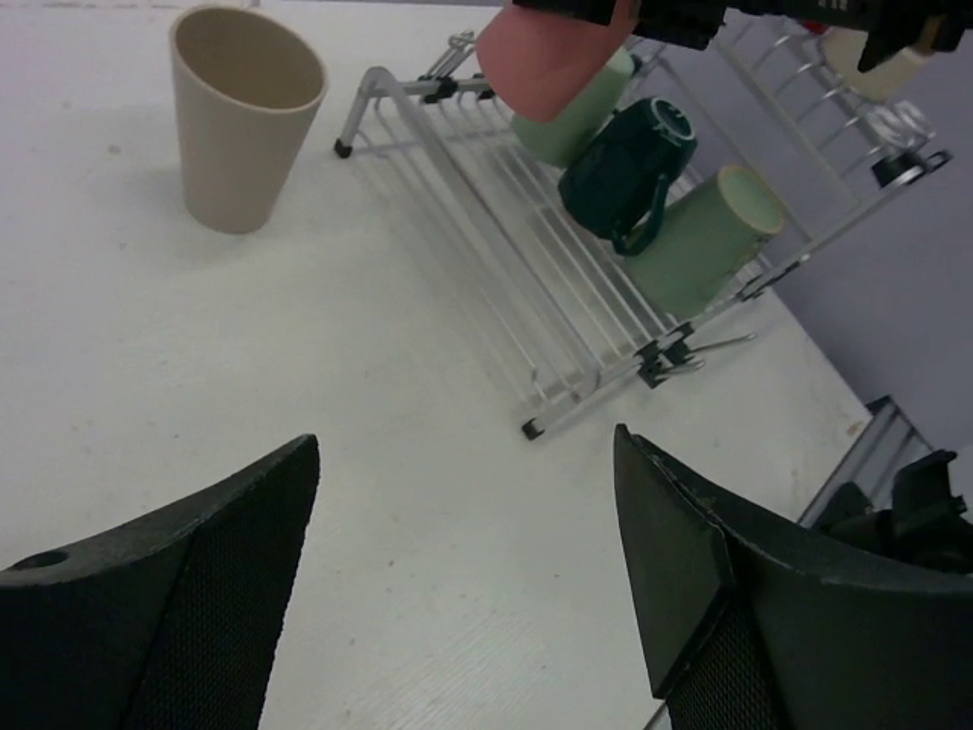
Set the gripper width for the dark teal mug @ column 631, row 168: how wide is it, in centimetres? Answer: About 8.2 centimetres.
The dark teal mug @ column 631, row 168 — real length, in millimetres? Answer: About 122 millimetres.
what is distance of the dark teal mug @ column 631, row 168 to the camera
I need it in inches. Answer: About 19.7 inches.
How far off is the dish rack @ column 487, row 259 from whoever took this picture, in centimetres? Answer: About 54.2 centimetres.
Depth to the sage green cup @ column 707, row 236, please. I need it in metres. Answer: About 0.497 metres.
